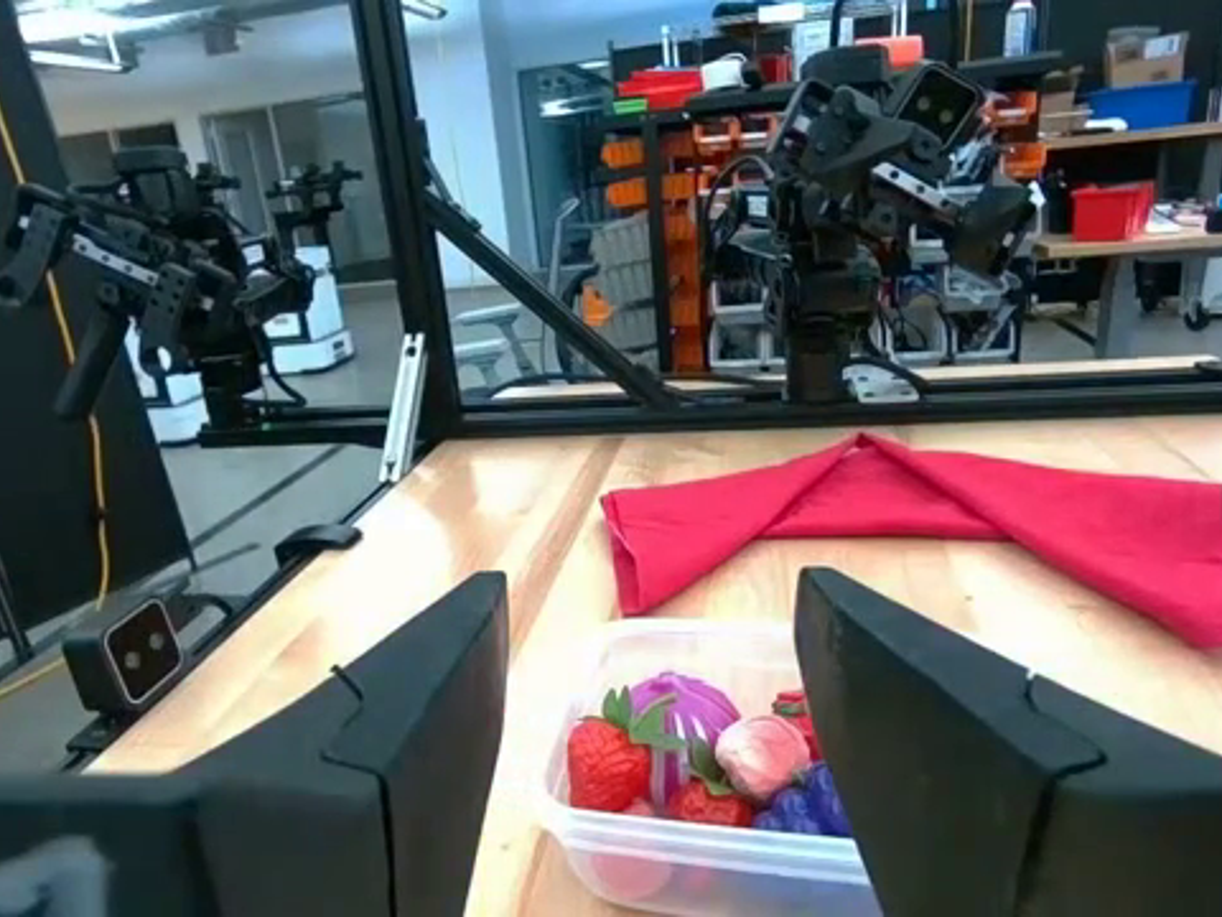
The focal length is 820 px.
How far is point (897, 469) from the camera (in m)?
0.594
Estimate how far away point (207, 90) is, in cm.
483.3
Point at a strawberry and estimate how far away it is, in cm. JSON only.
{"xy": [614, 737], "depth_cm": 29.5}
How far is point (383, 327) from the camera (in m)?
4.870
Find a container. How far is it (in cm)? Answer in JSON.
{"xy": [673, 867], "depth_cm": 26.1}
